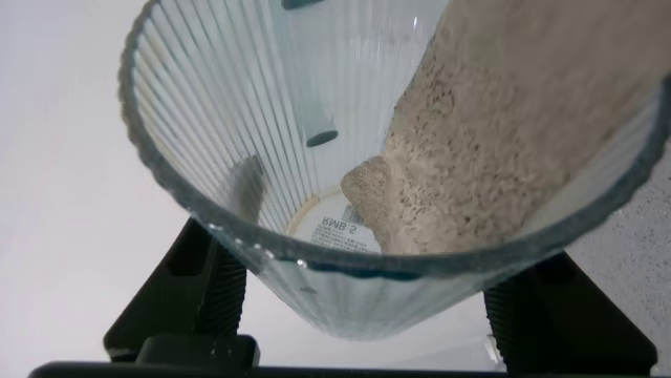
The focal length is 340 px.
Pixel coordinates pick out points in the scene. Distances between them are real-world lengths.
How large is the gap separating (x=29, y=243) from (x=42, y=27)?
31.3cm

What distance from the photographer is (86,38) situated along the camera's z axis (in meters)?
0.34

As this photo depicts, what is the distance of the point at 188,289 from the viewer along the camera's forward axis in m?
0.07

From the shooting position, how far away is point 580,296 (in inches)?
2.88

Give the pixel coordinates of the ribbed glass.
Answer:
(241,158)

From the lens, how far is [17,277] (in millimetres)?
514

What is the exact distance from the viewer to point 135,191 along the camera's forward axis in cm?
44.9

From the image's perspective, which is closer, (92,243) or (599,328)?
(599,328)

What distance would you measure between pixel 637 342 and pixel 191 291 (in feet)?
0.30

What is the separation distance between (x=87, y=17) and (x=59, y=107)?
0.11 m

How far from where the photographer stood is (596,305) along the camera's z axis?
7.1cm

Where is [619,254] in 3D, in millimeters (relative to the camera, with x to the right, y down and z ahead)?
(321, 74, 371)

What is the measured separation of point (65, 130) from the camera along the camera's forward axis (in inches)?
15.43

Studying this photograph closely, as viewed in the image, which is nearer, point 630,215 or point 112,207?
point 630,215

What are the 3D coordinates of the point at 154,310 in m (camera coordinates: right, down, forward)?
(-0.036, 0.026, 0.070)

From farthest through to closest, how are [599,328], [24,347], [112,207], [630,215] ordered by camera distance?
[24,347]
[112,207]
[630,215]
[599,328]

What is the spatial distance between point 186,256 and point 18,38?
0.41 meters

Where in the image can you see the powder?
[493,137]

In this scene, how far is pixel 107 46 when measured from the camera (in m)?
0.35
